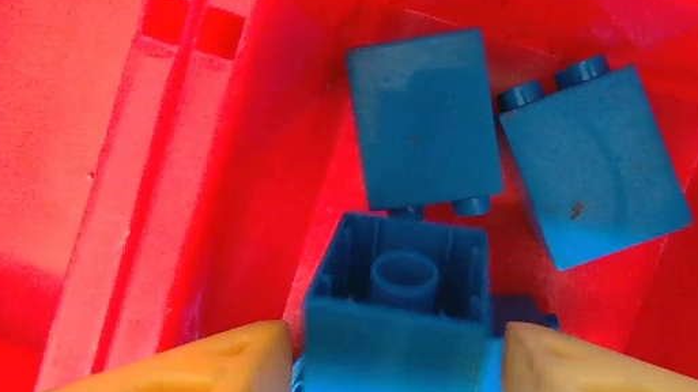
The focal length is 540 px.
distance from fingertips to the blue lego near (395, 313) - 1.0 cm
